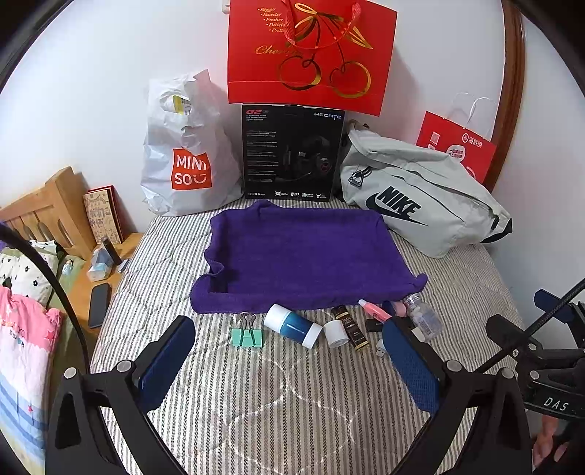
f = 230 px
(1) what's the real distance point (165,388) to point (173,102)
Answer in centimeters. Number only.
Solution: 39.1
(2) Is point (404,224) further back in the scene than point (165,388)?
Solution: yes
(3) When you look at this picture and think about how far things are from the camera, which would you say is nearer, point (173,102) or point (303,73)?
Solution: point (173,102)
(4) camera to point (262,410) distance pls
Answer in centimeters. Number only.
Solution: 22.8
